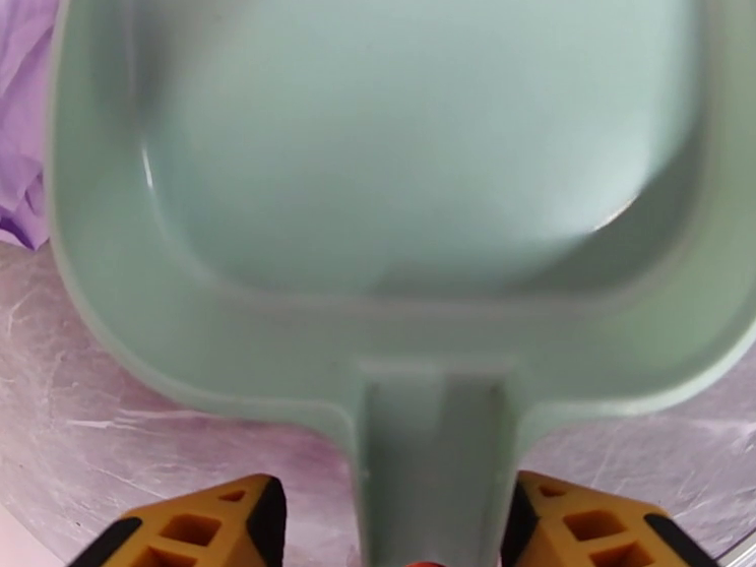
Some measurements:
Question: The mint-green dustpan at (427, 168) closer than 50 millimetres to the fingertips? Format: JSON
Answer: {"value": false}

